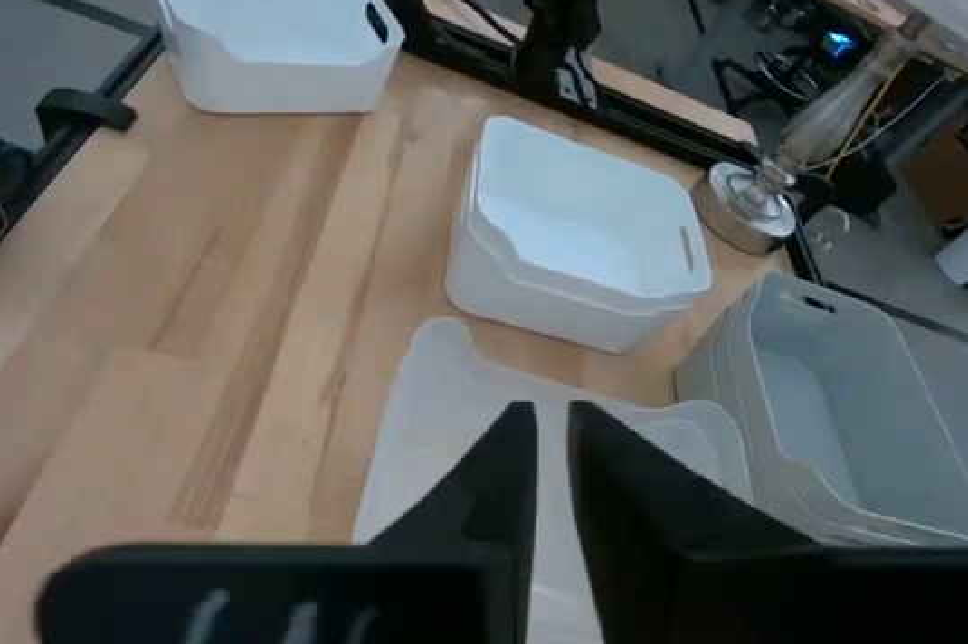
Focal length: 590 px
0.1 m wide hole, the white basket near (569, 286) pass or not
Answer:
No
